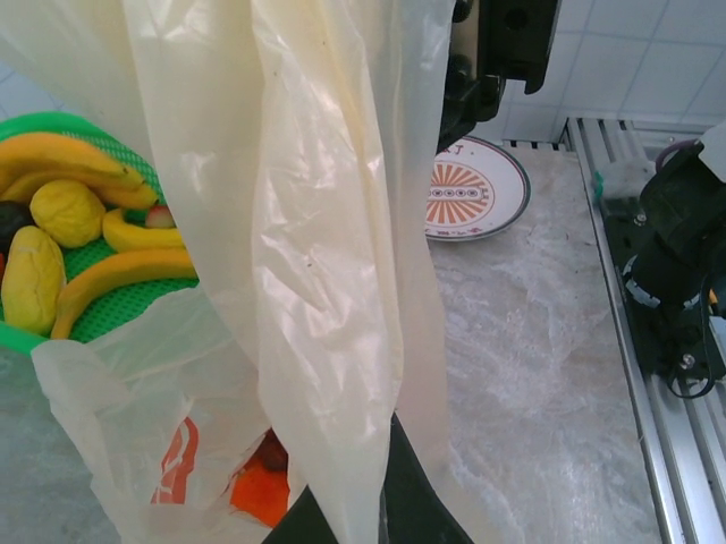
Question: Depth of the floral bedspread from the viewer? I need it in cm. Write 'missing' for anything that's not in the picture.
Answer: missing

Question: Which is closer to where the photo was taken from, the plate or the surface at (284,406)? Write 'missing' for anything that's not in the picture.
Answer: The surface at (284,406).

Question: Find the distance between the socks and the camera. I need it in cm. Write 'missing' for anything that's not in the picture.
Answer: missing

